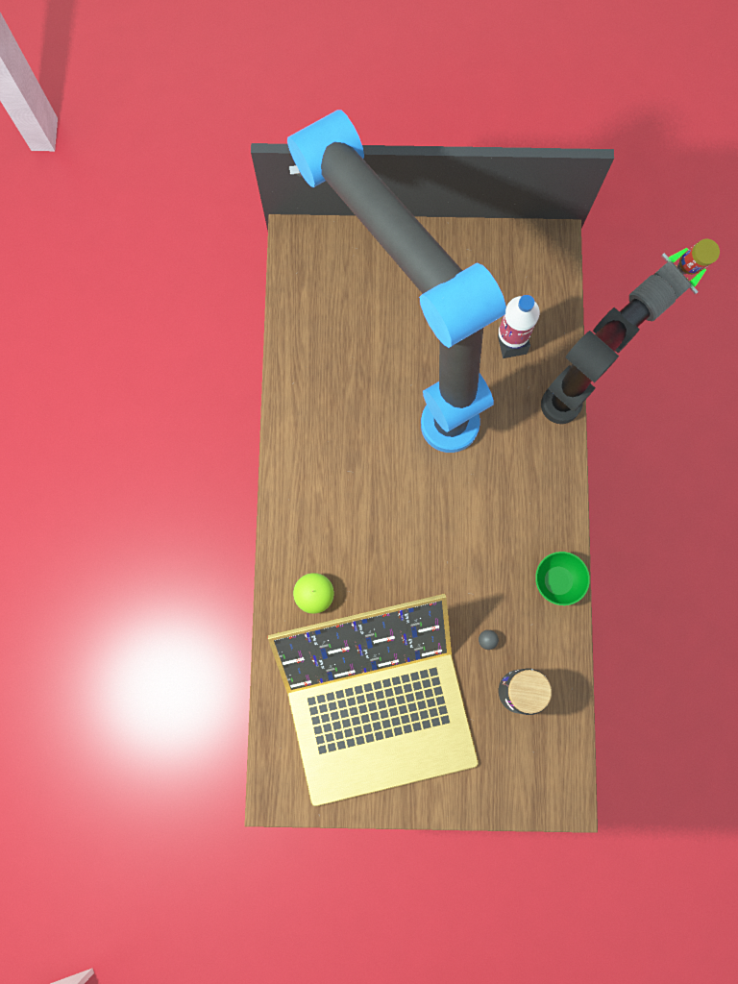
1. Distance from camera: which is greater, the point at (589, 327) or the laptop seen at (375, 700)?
The point at (589, 327).
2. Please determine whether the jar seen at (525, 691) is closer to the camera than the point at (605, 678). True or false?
True.
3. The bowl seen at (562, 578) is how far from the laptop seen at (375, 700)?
0.45 m.
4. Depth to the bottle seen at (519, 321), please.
1.91 m.
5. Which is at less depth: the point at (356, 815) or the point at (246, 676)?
The point at (356, 815).
